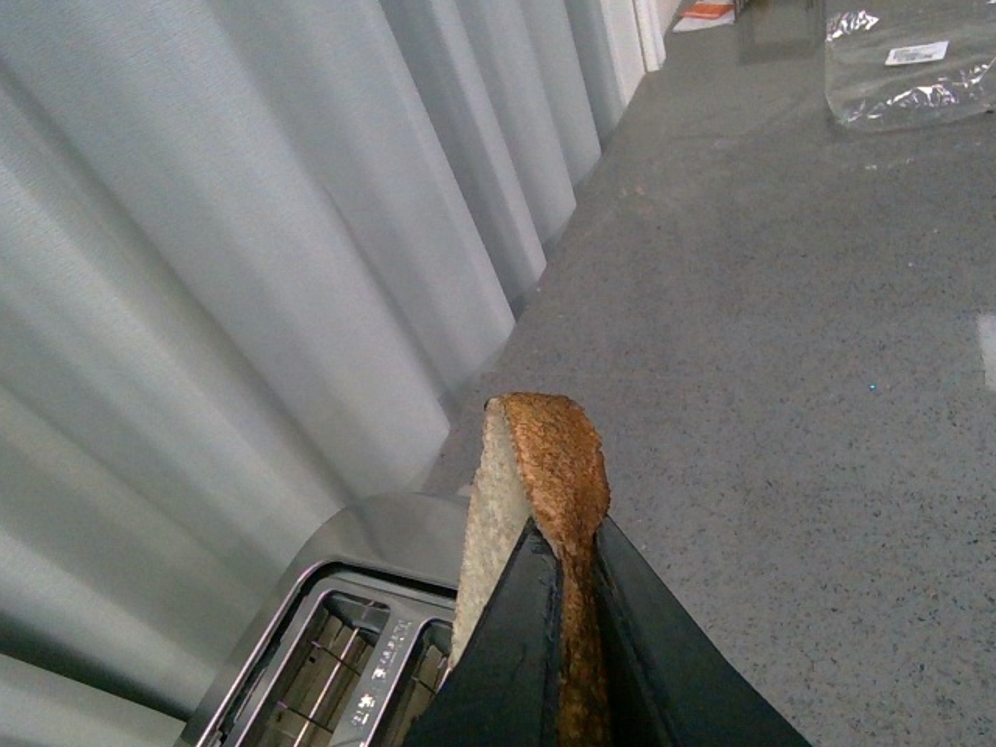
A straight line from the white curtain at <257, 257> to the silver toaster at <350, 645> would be 26 cm long.
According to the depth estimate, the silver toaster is 26 cm from the camera.
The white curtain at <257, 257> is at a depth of 41 cm.
